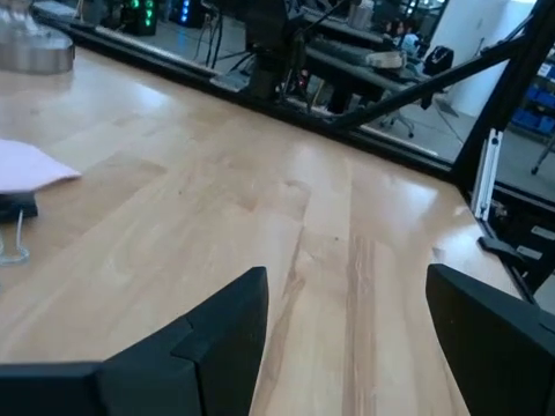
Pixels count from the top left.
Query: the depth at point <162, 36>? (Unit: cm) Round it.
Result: 474 centimetres
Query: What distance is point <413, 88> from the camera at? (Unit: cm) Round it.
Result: 56 centimetres
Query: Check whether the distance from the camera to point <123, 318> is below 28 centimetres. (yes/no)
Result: yes
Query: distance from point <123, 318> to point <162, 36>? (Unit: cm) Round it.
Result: 519 centimetres
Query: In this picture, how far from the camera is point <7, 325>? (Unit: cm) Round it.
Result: 19 centimetres
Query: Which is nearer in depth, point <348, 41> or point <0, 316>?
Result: point <0, 316>
